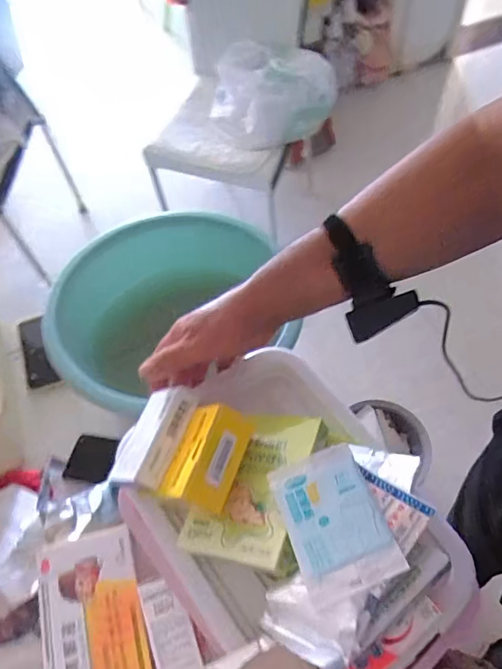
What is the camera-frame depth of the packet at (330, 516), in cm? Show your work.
Opposite edges: (301, 462), (364, 590)
Real size across the line of sight ≈ 11.8 cm
Size in pixels = √((364 - 301)² + (590 - 462)²) = 143 px
Focal length ≈ 490 px
Depth = focal length × real size / size in pixels = 490 × 11.8 / 143 = 40.4 cm
